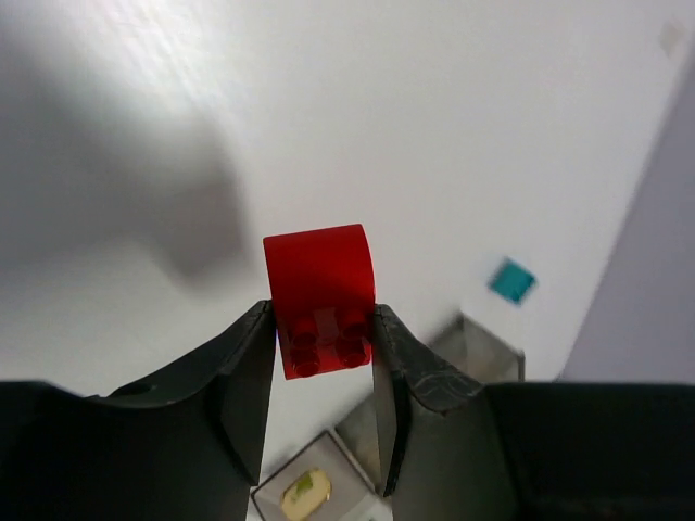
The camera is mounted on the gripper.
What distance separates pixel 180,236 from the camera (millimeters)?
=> Approximately 171 millimeters.
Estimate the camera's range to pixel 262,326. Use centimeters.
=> Approximately 12.1 centimeters.
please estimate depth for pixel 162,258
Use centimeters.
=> Approximately 17.2 centimeters.
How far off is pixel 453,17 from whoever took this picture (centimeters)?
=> Approximately 19.4 centimeters.
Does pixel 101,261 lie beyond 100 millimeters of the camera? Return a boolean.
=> True
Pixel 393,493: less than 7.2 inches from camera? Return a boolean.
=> True
